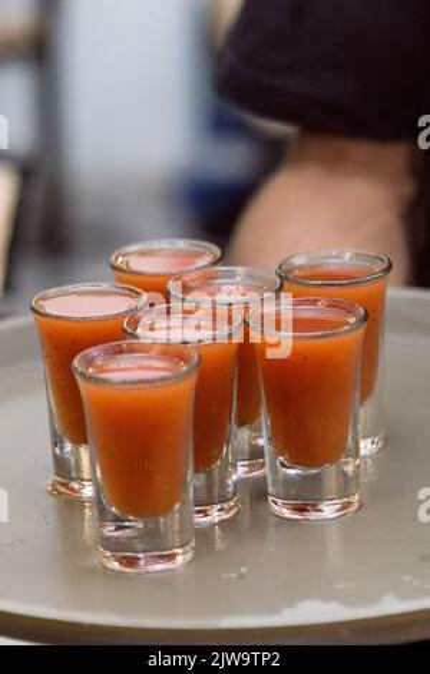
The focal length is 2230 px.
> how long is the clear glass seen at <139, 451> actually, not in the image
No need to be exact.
Roughly 8 cm at its longest.
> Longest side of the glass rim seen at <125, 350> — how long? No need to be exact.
5 cm.
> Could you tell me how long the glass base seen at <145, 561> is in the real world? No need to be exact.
I'd say 3 cm.
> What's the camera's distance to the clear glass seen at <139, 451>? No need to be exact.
Maybe 79 cm.
